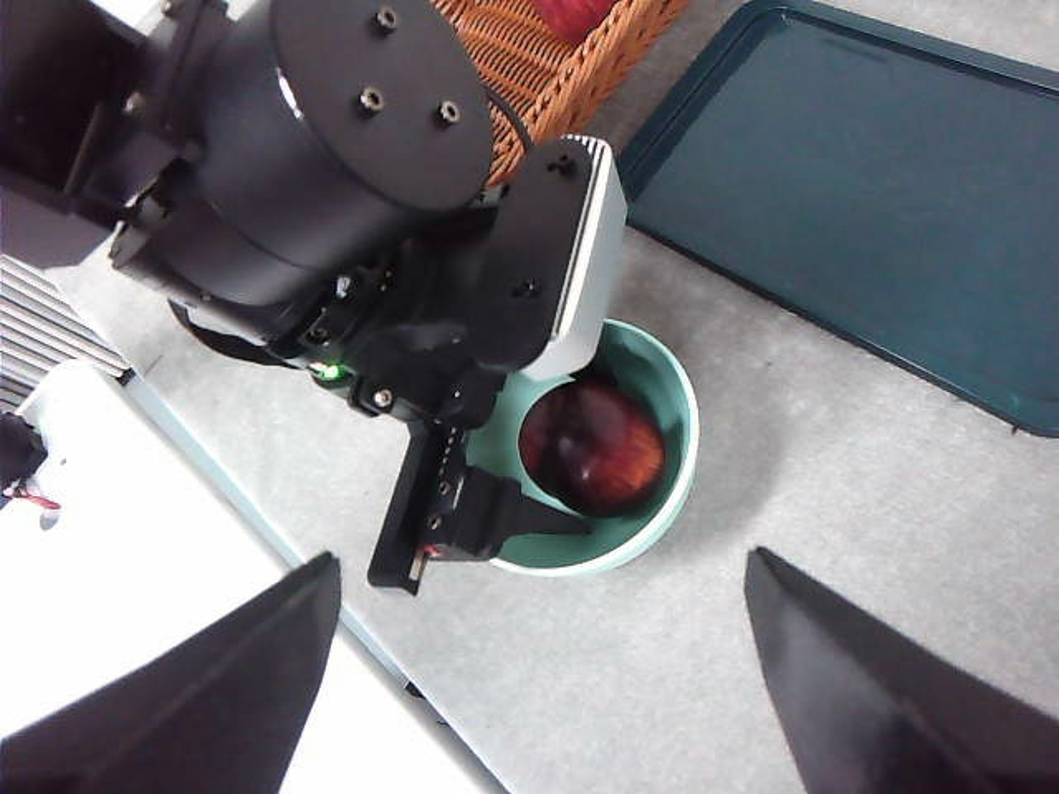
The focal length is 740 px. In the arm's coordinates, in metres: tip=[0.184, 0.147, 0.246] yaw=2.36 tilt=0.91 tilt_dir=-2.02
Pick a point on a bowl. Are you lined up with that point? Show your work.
Bowl: at (677, 447)
Where the gripper would land if lowered vertically: (746, 697)
Offset right in the picture ≈ -0.012 m
Offset up in the picture ≈ 0.096 m
Picture right, in the arm's axes = (cos(yaw), sin(yaw)) = (cos(2.36), sin(2.36)) = (-0.710, 0.704)
Picture up, in the arm's axes = (-sin(yaw), cos(yaw)) = (-0.704, -0.710)
Move = offset right × picture right + offset up × picture up = -0.012 × (-0.710, 0.704) + 0.096 × (-0.704, -0.710) = (-0.059, -0.077) m
Target = tip + move = (0.184, 0.147) + (-0.059, -0.077) = (0.125, 0.070) m
Distance to move = √((-0.059)² + (-0.077)²) = 0.097 m
Lined up (within 0.02 m)? 0.097 ≥ 0.02, so no
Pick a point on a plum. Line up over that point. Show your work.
Plum: at (593, 447)
Where the gripper would land if lowered vertically: (746, 697)
Offset right in the picture ≈ -0.041 m
Offset up in the picture ≈ 0.090 m
Picture right, in the arm's axes = (cos(yaw), sin(yaw)) = (cos(2.36), sin(2.36)) = (-0.710, 0.704)
Picture up, in the arm's axes = (-sin(yaw), cos(yaw)) = (-0.704, -0.710)
Move = offset right × picture right + offset up × picture up = -0.041 × (-0.710, 0.704) + 0.090 × (-0.704, -0.710) = (-0.034, -0.093) m
Target = tip + move = (0.184, 0.147) + (-0.034, -0.093) = (0.150, 0.054) m
Distance to move = √((-0.034)² + (-0.093)²) = 0.099 m
Already lined up (within 0.02 m)? 0.099 ≥ 0.02, so no
